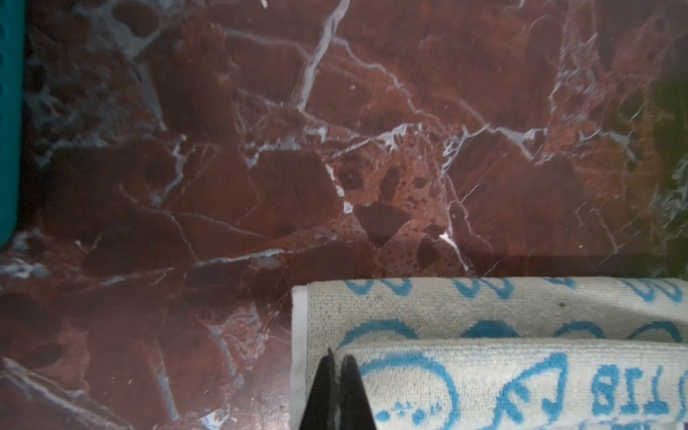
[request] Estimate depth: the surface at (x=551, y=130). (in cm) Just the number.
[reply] 17.9
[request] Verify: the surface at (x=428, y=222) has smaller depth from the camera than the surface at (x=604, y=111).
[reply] Yes.
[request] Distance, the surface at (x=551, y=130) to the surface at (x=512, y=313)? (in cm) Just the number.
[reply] 11.7
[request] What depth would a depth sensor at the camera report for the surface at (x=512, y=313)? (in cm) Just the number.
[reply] 14.2
